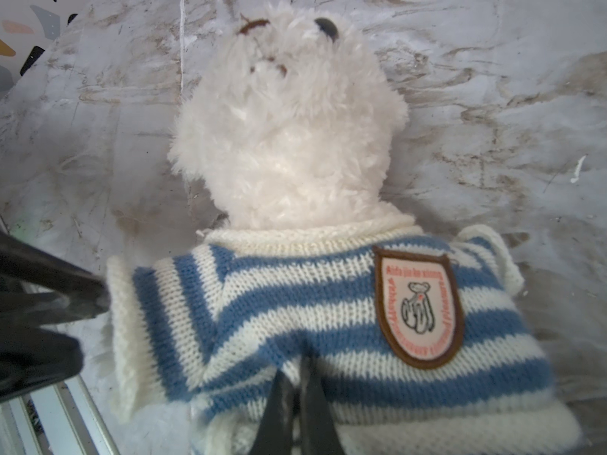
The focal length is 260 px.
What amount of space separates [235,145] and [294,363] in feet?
0.263

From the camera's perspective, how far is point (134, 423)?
0.173 m

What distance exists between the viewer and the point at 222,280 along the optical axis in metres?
0.097

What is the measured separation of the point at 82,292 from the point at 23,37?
563 millimetres

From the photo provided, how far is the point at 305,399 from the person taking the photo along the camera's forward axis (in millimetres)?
73

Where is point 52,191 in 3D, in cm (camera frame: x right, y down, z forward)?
(-27.2, -3.7, 26.8)

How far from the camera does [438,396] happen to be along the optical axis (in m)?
0.080

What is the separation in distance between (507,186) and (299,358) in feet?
0.522

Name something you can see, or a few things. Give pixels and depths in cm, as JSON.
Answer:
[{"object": "shirt", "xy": [292, 307], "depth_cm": 8.9}]

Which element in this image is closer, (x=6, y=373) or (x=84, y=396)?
(x=6, y=373)

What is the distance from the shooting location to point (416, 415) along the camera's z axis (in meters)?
0.080

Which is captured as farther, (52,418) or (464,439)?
(52,418)

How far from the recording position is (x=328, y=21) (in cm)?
10.4

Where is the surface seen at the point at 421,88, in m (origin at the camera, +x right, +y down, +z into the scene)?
(0.088, -0.098, 0.194)

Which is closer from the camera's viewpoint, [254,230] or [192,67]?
[254,230]

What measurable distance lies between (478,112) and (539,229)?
8.1cm

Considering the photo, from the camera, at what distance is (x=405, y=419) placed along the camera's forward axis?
0.080 metres

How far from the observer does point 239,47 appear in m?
0.095
